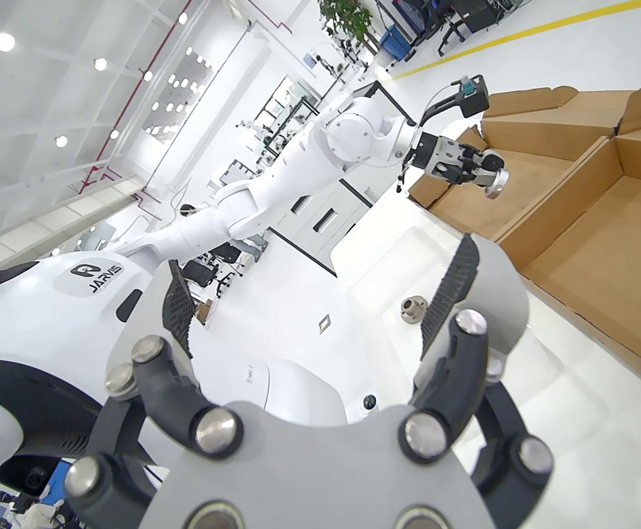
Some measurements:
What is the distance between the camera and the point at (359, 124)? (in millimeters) approximately 407 millimetres
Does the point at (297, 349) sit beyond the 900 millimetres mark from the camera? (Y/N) Y
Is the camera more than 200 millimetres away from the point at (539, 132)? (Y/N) Y
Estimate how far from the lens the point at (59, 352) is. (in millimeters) approximately 305 millimetres
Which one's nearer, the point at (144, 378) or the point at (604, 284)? the point at (144, 378)
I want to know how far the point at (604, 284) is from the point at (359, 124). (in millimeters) approximately 381 millimetres
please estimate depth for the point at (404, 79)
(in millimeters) approximately 3990 millimetres
